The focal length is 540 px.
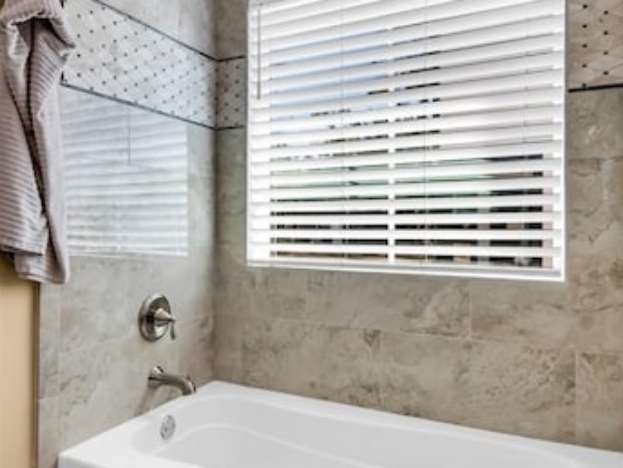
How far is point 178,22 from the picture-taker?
2078mm

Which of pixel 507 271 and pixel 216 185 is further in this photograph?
pixel 216 185

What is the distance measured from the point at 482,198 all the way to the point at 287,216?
750 millimetres

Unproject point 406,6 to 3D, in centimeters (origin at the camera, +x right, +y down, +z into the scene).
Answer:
(34, -84, 207)

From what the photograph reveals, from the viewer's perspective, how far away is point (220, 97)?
7.64ft

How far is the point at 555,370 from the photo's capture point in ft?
6.23

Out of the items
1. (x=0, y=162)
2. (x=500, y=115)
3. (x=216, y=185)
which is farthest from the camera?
(x=216, y=185)

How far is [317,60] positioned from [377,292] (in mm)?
949

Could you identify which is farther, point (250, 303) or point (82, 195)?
point (250, 303)

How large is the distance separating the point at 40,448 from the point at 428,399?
1.31 meters

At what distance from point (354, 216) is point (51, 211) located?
117 cm

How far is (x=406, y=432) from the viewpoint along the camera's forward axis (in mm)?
1956

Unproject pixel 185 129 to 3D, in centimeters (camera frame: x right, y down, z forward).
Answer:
(-51, -42, 212)

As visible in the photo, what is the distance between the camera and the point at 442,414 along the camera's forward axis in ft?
6.63

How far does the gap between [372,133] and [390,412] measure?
3.42 feet

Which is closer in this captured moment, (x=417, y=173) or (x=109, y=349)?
(x=109, y=349)

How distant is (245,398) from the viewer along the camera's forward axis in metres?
2.16

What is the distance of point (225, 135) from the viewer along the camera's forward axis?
2.32 metres

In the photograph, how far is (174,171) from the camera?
206cm

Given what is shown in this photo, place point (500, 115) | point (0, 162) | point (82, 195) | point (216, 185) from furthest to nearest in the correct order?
point (216, 185) > point (500, 115) > point (82, 195) > point (0, 162)

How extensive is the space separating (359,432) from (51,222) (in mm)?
1290

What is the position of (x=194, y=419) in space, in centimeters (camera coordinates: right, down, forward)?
(-46, 71, 205)

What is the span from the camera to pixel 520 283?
6.32 ft
